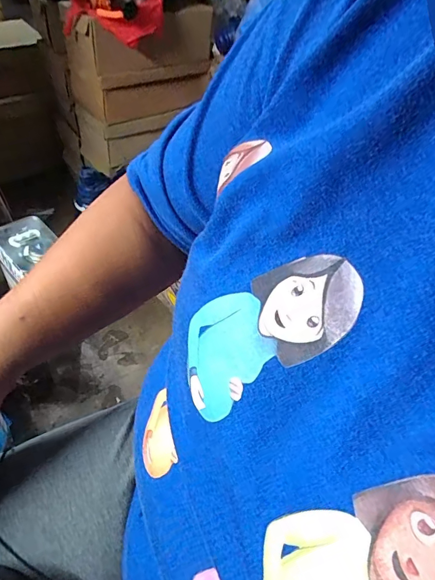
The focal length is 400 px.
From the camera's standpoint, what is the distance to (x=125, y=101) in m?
0.999

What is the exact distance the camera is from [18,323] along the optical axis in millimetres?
277

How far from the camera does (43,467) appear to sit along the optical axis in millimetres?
302

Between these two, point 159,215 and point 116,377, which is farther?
point 116,377

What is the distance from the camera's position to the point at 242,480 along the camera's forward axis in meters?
0.157

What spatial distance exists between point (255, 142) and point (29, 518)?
29.8 cm

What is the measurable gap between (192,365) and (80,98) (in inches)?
41.04

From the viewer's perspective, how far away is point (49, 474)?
0.296m

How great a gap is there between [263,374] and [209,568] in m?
0.098

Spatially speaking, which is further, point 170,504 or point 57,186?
point 57,186

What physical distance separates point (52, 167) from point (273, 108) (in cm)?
136.3

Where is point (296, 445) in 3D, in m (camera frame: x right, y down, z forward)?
(0.030, 0.059, 0.150)

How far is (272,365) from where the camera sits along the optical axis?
0.165m

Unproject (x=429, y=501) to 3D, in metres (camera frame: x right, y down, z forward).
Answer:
(0.063, 0.063, 0.119)

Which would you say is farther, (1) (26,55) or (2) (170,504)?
(1) (26,55)

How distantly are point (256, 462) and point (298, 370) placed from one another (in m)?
0.040

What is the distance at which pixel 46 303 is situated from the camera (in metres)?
0.286

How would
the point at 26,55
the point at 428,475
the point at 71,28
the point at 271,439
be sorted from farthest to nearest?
1. the point at 26,55
2. the point at 71,28
3. the point at 271,439
4. the point at 428,475

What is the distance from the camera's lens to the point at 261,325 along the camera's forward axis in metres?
0.172

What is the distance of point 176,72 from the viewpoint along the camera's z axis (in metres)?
1.065

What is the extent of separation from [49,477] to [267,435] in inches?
8.83

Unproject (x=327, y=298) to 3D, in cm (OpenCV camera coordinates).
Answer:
(4.3, 0.4, 16.6)

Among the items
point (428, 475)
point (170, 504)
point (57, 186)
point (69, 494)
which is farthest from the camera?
point (57, 186)
